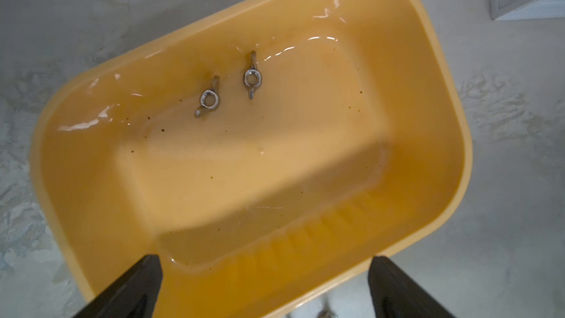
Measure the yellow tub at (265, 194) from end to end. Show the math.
True span ≈ 24.2 cm
Edge pixels: (61, 249), (450, 76)
Span in the image = √((450 − 61)² + (249 − 76)²) = 426 px
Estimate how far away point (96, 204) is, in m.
0.15
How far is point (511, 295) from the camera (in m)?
0.22
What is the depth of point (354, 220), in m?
0.17
